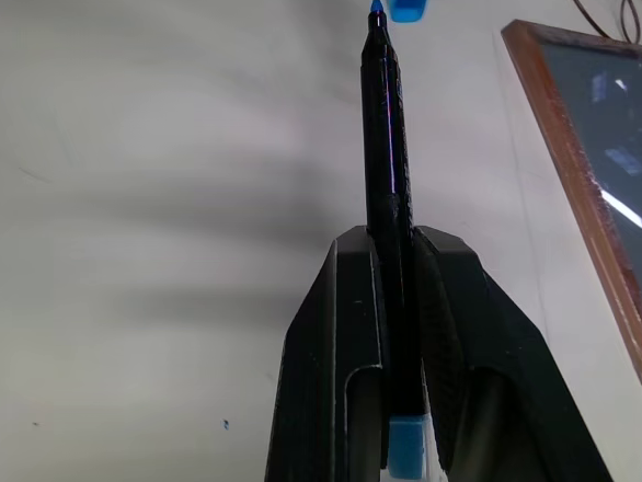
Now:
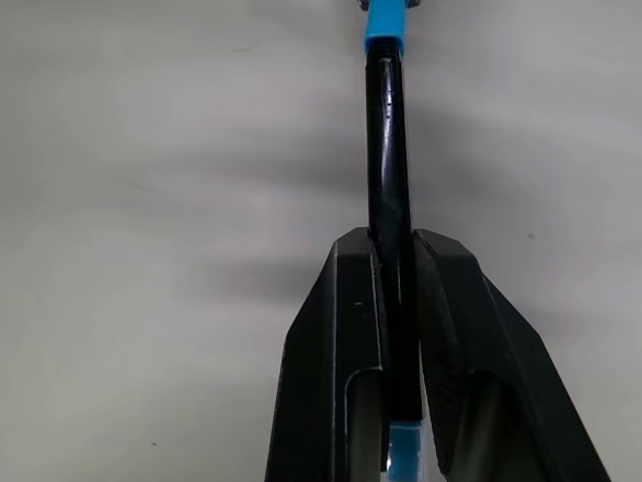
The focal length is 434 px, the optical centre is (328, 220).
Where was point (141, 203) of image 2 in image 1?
[25, 178]
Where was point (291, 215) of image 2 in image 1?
[178, 199]
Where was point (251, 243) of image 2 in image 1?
[138, 222]
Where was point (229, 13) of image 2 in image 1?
[124, 17]
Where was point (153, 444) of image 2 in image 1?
[26, 409]
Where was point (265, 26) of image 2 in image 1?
[159, 33]
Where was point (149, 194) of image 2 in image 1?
[34, 170]
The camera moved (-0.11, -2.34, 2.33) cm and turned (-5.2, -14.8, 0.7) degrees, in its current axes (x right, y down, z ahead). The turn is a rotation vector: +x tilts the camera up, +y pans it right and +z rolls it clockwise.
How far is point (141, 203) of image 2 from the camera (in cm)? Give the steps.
Same point in image 1: (25, 178)
Lens distortion: small
Without the rotation = (25, 178) rotated by (5.2, 14.8, -0.7) degrees = (166, 148)
Parallax in y = 148 − 203 = -55 px
Pixels from centre = 148 − 220 = -72 px
Depth = (focal length × move down − pixels from centre × move ahead) / parallax = (434 × (-2.34) − (-72) × 2.33) / (-55) = (-1015.56 − (-167.76)) / (-55) = -847.8 / (-55) = 15.4 cm
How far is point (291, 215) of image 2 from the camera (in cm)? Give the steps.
Same point in image 1: (178, 199)
Lens distortion: small
Without the rotation = (178, 199) rotated by (5.2, 14.8, -0.7) degrees = (295, 162)
Parallax in y = 162 − 215 = -53 px
Pixels from centre = 162 − 220 = -58 px
Depth = (focal length × move down − pixels from centre × move ahead) / parallax = (434 × (-2.34) − (-58) × 2.33) / (-53) = (-1015.56 − (-135.14)) / (-53) = -880.42 / (-53) = 16.6 cm
